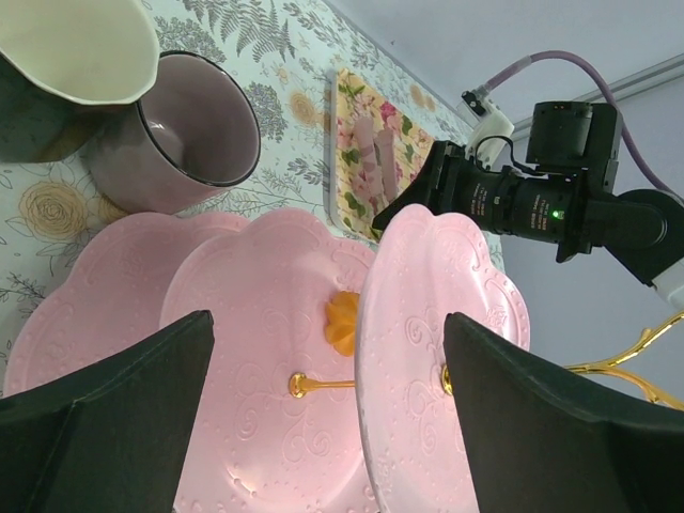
From the camera's view, would pushing the mauve mug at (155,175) on its left side make it slide toward the flower-shaped orange sweet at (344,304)? -> yes
Turning the picture a quarter turn clockwise, is the mauve mug then below or above the flower-shaped orange sweet? -> above
Which of the flower-shaped orange sweet or the mauve mug leaves more empty space between itself and the bottom of the image? -> the mauve mug
